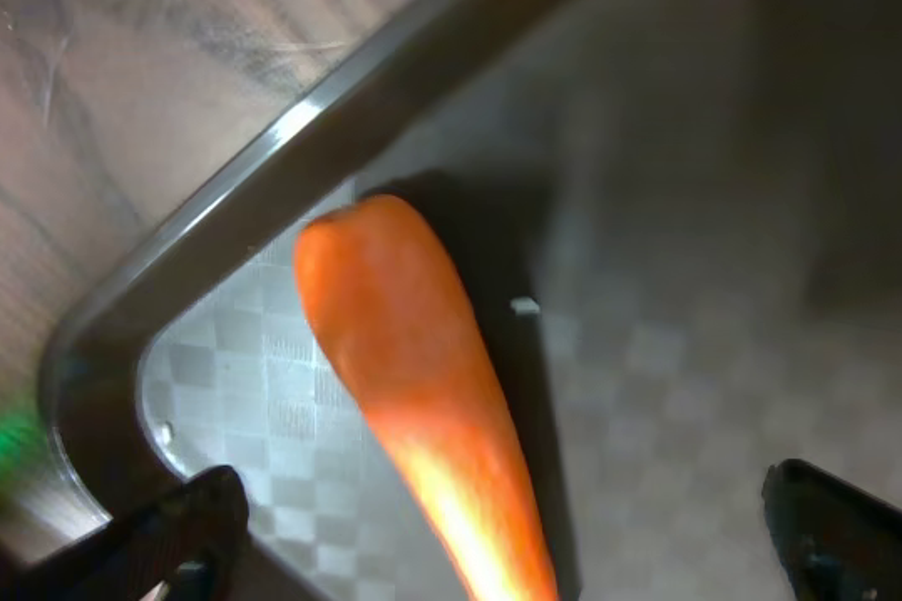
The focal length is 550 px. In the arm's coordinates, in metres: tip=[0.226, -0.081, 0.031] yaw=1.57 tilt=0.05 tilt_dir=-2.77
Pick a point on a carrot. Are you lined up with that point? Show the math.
Carrot: pixel (385, 300)
Going straight down, the gripper lands at: (504, 404)
Offset right in the image ~ -0.023 m
Offset up in the image ~ 0.027 m
Image right, in the arm's axes = (cos(yaw), sin(yaw)) = (cos(1.57), sin(1.57)) = (0.001, 1.000)
Image up, in the arm's axes = (-sin(yaw), cos(yaw)) = (-1.000, 0.001)
Move = offset right * image right + offset up * image up = -0.023 * (0.001, 1.000) + 0.027 * (-1.000, 0.001) = (-0.027, -0.023) m
Target = tip + move = (0.226, -0.081) + (-0.027, -0.023) = (0.199, -0.104) m
Distance to move = sqrt((-0.027)**2 + (-0.023)**2) = 0.035 m
Lined up (within 0.02 m)? 0.035 >= 0.02, so no
